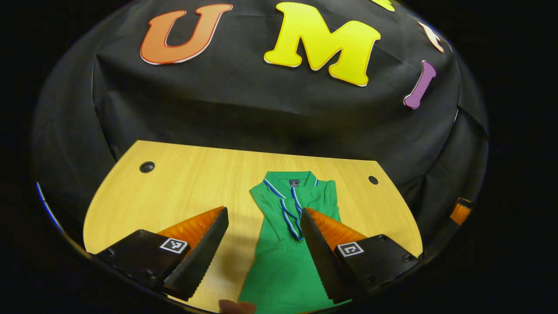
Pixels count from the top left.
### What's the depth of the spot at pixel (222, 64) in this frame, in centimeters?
33.8 centimeters.

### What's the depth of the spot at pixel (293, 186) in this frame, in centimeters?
39.9 centimeters.

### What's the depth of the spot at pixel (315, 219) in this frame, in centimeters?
11.7 centimeters.

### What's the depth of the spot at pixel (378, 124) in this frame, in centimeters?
47.4 centimeters.

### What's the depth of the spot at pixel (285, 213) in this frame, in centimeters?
31.3 centimeters.

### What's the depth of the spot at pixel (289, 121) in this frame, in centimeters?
48.1 centimeters.

